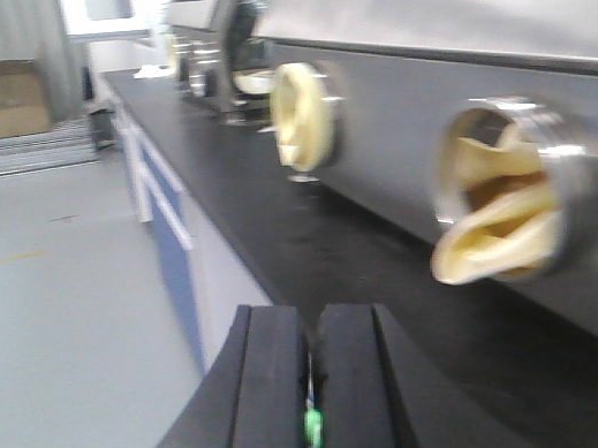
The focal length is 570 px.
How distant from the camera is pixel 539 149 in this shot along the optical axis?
1.220ft

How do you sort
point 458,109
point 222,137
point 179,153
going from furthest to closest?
point 222,137 → point 179,153 → point 458,109

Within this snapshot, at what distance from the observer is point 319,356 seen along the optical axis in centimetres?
10.3

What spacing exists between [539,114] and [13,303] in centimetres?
220.7

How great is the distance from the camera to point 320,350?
105mm

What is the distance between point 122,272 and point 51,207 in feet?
3.613

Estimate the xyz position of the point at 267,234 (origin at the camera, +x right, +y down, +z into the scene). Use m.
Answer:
(-0.039, 0.013, 0.711)

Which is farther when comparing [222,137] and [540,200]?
[222,137]

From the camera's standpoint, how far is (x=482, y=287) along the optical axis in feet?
1.752

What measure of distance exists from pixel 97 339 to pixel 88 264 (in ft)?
2.097

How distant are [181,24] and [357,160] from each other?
1046 mm

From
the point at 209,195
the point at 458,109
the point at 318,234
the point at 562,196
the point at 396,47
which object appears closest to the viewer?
the point at 562,196

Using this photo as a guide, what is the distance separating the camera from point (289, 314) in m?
0.114

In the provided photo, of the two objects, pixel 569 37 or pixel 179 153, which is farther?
pixel 179 153

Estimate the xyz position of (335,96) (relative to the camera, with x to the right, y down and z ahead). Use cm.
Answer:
(4.5, -15.5, 68.0)

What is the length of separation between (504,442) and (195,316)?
1.360m

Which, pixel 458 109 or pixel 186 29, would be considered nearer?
pixel 458 109

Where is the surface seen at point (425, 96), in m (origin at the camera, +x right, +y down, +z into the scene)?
(0.116, -0.117, 0.513)

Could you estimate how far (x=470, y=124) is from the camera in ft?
1.455

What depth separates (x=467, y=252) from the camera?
1.389ft

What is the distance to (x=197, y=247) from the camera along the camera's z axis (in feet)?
4.149

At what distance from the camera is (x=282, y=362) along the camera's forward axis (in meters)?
0.098

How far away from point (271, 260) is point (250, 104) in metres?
0.812
